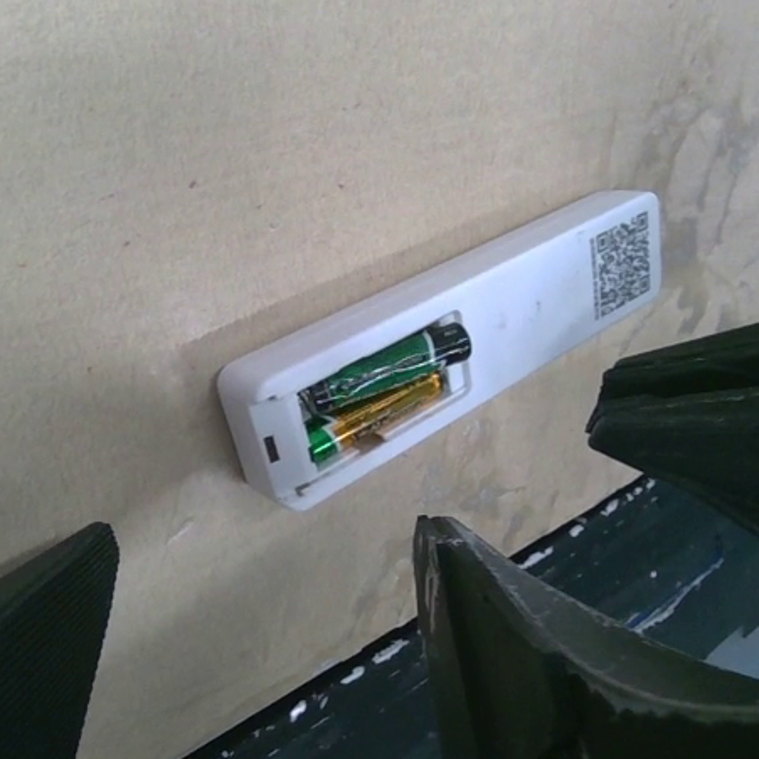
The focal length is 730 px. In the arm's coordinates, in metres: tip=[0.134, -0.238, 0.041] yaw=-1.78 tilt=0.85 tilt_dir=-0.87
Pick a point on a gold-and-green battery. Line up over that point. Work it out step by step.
Gold-and-green battery: at (334, 429)
Spot straight below the gripper: (198, 486)
Offset right in the picture ≈ 0.026 m
Offset up in the picture ≈ 0.015 m
Picture right, in the arm's axes = (cos(yaw), sin(yaw)) = (cos(-1.78), sin(-1.78)) = (-0.208, -0.978)
Picture up, in the arm's axes = (-sin(yaw), cos(yaw)) = (0.978, -0.208)
Move = offset right × picture right + offset up × picture up = 0.026 × (-0.208, -0.978) + 0.015 × (0.978, -0.208) = (0.009, -0.029) m
New position = tip + move = (0.134, -0.238) + (0.009, -0.029) = (0.143, -0.267) m
Distance to move = √(0.009² + (-0.029)²) = 0.030 m
Lined up before the move (within 0.02 m)? 0.030 ≥ 0.02, so no
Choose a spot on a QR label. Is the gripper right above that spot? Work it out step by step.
QR label: at (620, 244)
Spot straight below the gripper: (198, 486)
Offset right in the picture ≈ 0.126 m
Offset up in the picture ≈ 0.058 m
Picture right, in the arm's axes = (cos(yaw), sin(yaw)) = (cos(-1.78), sin(-1.78)) = (-0.208, -0.978)
Picture up, in the arm's axes = (-sin(yaw), cos(yaw)) = (0.978, -0.208)
Move = offset right × picture right + offset up × picture up = 0.126 × (-0.208, -0.978) + 0.058 × (0.978, -0.208) = (0.031, -0.135) m
New position = tip + move = (0.134, -0.238) + (0.031, -0.135) = (0.165, -0.373) m
Distance to move = √(0.031² + (-0.135)²) = 0.139 m
Lined up (within 0.02 m)? 0.139 ≥ 0.02, so no
